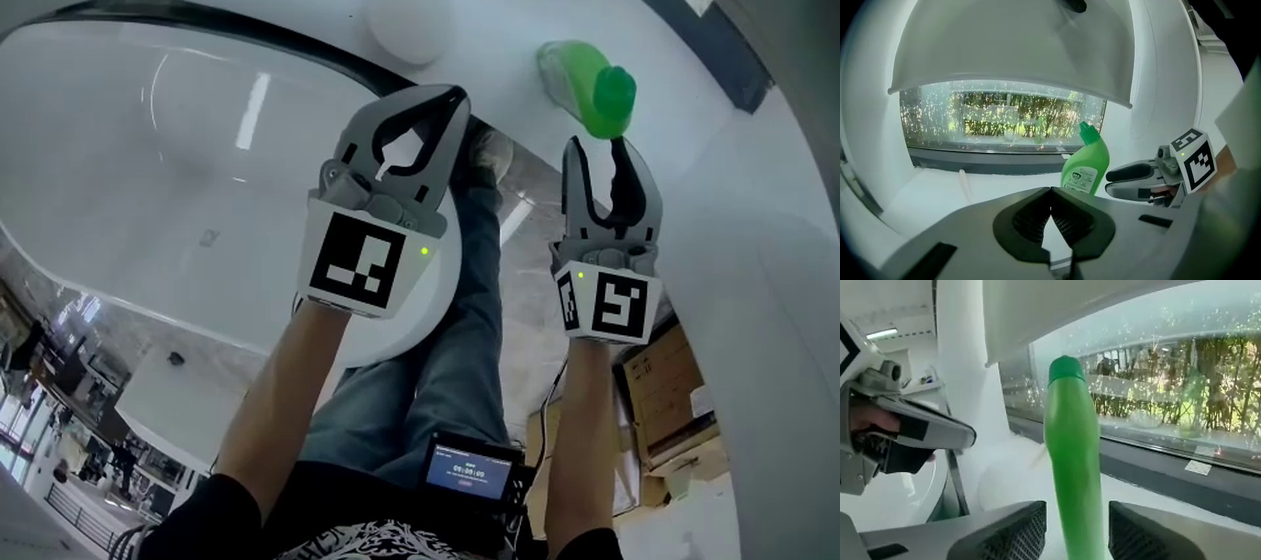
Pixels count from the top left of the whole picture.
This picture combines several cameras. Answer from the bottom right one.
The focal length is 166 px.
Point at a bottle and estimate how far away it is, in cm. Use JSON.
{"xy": [1076, 456], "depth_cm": 10.0}
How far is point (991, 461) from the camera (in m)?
0.491
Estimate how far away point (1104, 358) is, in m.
0.432
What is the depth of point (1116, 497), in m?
0.272
